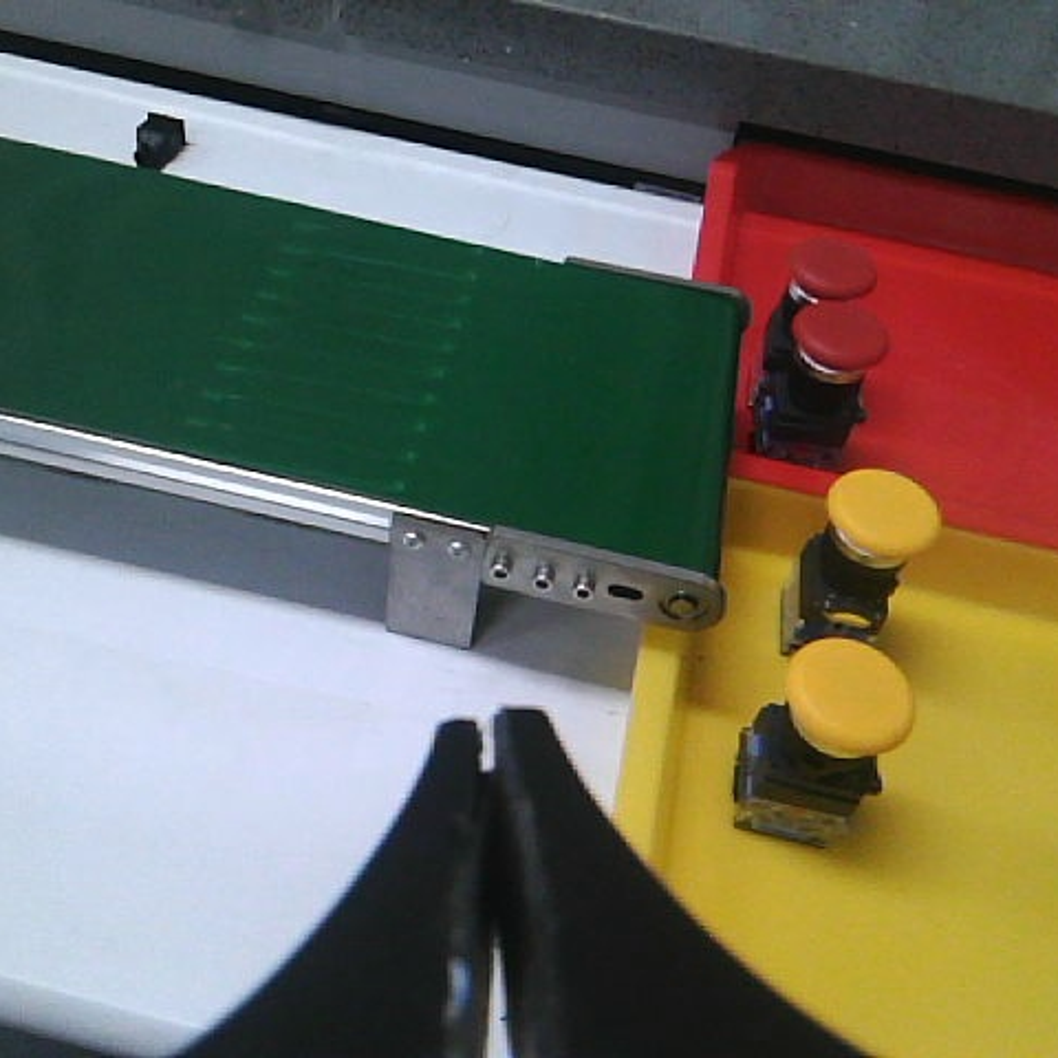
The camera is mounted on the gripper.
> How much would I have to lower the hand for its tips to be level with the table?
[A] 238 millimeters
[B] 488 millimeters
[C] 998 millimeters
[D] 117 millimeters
[A] 238 millimeters
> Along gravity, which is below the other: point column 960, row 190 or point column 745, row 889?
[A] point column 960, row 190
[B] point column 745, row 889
[B] point column 745, row 889
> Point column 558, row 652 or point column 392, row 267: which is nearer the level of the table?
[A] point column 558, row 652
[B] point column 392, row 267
[A] point column 558, row 652
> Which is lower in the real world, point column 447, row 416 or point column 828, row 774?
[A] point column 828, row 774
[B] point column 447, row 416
[A] point column 828, row 774
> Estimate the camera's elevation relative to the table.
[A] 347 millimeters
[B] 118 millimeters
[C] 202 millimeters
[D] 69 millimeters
[A] 347 millimeters
